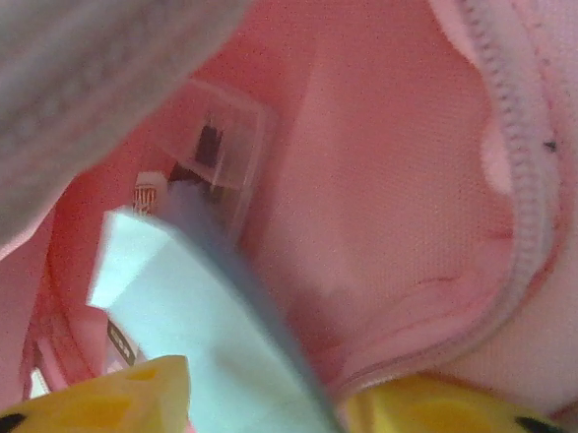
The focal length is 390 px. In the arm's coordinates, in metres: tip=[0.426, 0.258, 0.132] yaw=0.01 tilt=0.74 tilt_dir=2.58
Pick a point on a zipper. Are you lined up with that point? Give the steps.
Zipper: pixel (517, 167)
Going straight down, the gripper lands at: (268, 374)
Offset right in the picture ≈ 0.047 m
Offset up in the picture ≈ 0.048 m
Picture right, in the arm's axes = (cos(yaw), sin(yaw)) = (cos(0.01), sin(0.01)) = (1.000, 0.010)
Picture up, in the arm's axes = (-sin(yaw), cos(yaw)) = (-0.010, 1.000)
Move = offset right × picture right + offset up × picture up = 0.047 × (1.000, 0.010) + 0.048 × (-0.010, 1.000) = (0.047, 0.048) m
Target = tip + move = (0.426, 0.258) + (0.047, 0.048) = (0.473, 0.306) m
Distance to move = √(0.047² + 0.048²) = 0.067 m
Lined up (within 0.02 m)? 0.067 ≥ 0.02, so no
